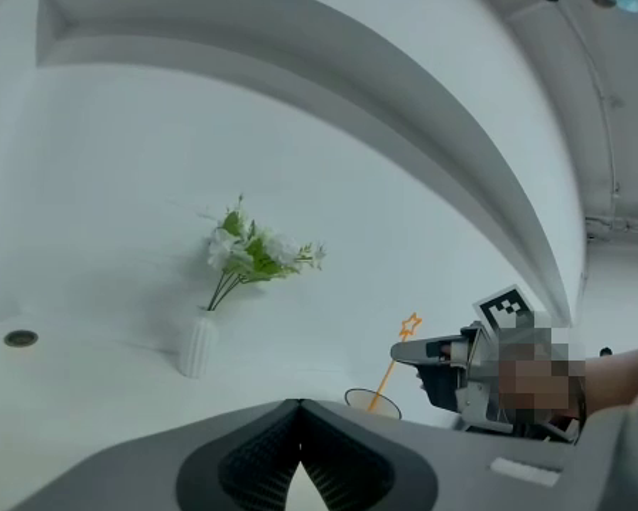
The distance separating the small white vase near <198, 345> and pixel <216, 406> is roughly 0.11 m.
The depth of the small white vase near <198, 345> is 0.30 m.
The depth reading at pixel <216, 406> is 0.24 m.
